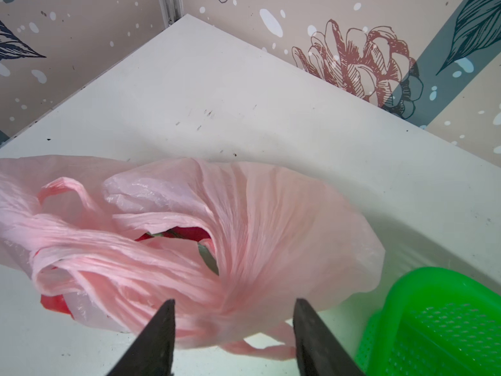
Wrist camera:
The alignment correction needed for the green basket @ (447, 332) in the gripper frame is 0.243 m to the right and 0.164 m down.
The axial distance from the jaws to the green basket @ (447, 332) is 0.093 m.
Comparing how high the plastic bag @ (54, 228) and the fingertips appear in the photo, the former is higher.
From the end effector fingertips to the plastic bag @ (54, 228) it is 0.143 m.
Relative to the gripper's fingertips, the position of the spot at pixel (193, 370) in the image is lower.
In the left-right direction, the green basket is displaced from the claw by 0.243 m to the right.
